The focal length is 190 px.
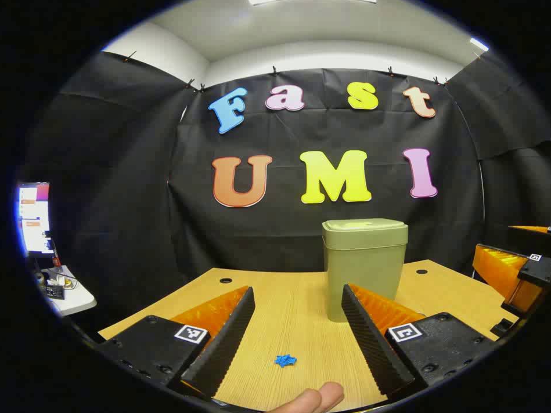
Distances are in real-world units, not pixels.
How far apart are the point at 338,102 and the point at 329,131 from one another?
0.733 feet

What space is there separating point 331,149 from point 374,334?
875mm

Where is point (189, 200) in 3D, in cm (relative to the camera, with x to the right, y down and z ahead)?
(-43.3, -3.7, 86.1)

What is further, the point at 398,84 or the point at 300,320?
the point at 398,84

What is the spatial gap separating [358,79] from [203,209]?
121.0 cm

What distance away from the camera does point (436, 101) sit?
2.101 ft

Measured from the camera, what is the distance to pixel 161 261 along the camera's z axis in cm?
77.1

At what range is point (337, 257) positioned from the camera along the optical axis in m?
0.334

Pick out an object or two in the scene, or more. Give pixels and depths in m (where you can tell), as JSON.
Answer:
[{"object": "lit screen", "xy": [34, 218]}, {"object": "olive-green desktop garbage bin", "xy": [364, 268], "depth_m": 0.319}, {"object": "wooden counter", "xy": [292, 312], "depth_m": 0.426}]

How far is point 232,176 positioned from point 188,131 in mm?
446

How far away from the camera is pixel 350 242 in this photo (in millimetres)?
326

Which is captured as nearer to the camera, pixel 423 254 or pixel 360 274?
pixel 360 274

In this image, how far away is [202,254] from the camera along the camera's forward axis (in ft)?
2.805

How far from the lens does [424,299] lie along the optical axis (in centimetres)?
34.5

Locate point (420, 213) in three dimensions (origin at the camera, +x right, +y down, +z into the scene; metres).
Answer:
(0.715, 0.035, 0.720)

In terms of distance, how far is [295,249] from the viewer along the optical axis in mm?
789

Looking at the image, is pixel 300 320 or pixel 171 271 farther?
pixel 171 271

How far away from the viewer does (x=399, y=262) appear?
30.3 cm
